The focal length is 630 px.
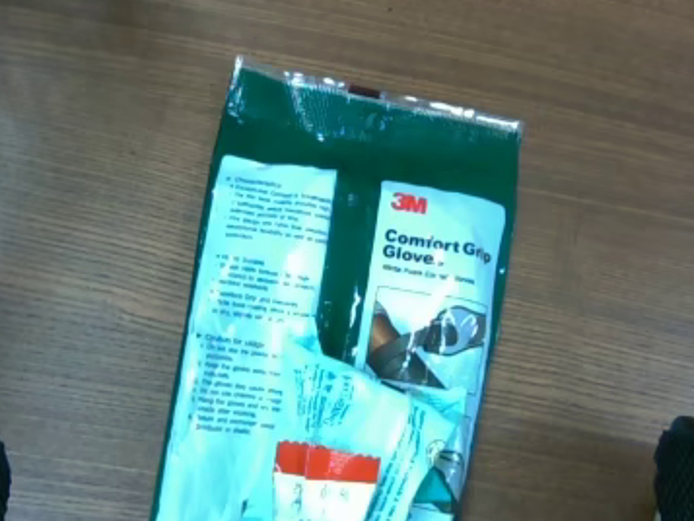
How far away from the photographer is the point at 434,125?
0.29 meters

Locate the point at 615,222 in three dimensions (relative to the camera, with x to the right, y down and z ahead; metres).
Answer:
(0.130, -0.019, 0.306)

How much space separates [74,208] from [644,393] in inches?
10.65

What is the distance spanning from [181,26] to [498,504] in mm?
257

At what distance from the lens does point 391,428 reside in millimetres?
226

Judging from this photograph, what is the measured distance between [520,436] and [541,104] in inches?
6.22

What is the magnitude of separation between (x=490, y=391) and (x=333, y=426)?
0.09 metres

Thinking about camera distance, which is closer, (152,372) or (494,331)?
(152,372)

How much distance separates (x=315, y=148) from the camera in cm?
27.7

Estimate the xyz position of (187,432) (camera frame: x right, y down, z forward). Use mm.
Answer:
(-63, 68, 251)

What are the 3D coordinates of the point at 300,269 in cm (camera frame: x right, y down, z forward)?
(-2.0, 0.3, 26.5)

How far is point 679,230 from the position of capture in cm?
31.1

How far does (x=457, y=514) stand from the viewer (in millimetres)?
277

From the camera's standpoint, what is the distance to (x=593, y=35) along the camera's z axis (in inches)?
12.50

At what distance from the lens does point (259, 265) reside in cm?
26.4

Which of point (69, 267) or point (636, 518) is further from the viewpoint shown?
point (636, 518)

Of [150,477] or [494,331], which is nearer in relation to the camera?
[150,477]

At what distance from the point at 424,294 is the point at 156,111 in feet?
0.47

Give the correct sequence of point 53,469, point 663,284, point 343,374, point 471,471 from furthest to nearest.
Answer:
1. point 663,284
2. point 471,471
3. point 53,469
4. point 343,374

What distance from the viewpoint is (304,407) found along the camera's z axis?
0.23 m

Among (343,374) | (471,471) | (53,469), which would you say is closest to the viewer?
(343,374)

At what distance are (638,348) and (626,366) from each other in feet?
0.03

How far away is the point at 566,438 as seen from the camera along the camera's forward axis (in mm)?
289
